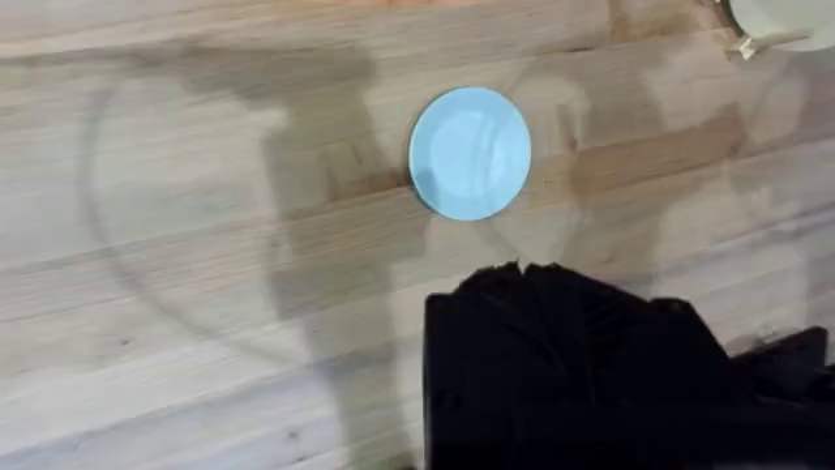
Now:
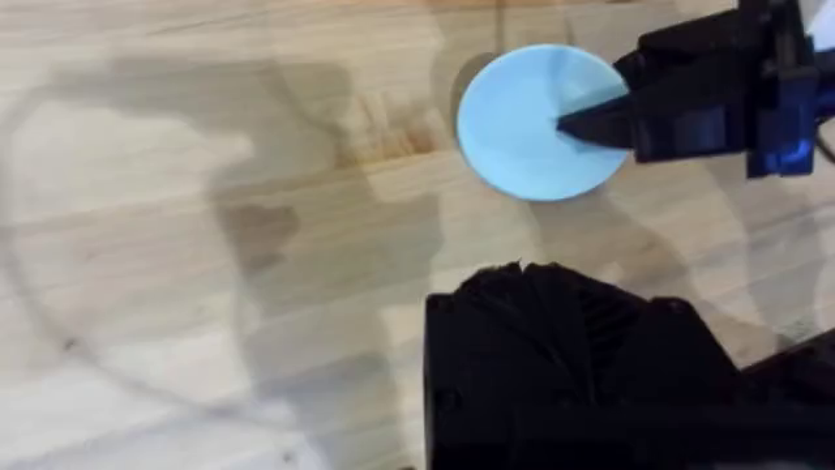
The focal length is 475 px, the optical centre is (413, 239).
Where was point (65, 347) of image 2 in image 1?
[123, 344]
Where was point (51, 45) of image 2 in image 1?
[109, 116]
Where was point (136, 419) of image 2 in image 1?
[176, 400]
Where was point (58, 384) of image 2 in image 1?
[117, 372]
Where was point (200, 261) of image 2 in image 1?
[223, 277]
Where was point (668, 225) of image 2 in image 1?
[632, 239]
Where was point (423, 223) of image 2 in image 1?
[406, 243]
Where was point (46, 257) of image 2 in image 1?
[107, 276]
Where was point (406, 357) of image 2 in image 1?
[394, 353]
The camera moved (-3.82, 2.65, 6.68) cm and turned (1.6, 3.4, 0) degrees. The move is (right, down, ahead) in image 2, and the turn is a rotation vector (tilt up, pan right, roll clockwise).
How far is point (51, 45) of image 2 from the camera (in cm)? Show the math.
Match in image 1: (109, 116)
Lens distortion: small
Corrected for the turn = (109, 116) rotated by (-1.6, -3.4, 0) degrees = (70, 125)
Parallax in y = 125 − 45 = 80 px
Pixels from centre = 125 − 239 = -114 px
Depth = (focal length × move down − pixels from centre × move ahead) ÷ parallax = (475 × 2.65 − (-114) × 6.68) ÷ 80 = (1258.75 − (-761.52)) ÷ 80 = 2020.27 ÷ 80 = 25.3 cm
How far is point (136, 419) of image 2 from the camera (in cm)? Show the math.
Match in image 1: (176, 400)
Lens distortion: small
Corrected for the turn = (176, 400) rotated by (-1.6, -3.4, 0) degrees = (137, 420)
Parallax in x = 137 − 136 = 1 px, too small to triangulate
Depth ≈ 30.4 cm
